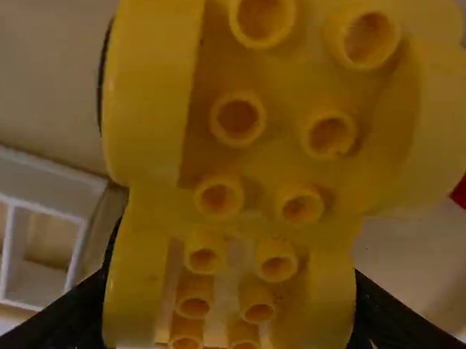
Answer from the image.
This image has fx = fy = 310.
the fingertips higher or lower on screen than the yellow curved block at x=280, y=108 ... lower
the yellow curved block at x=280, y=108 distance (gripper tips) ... 6.2 cm
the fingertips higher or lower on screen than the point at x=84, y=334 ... higher
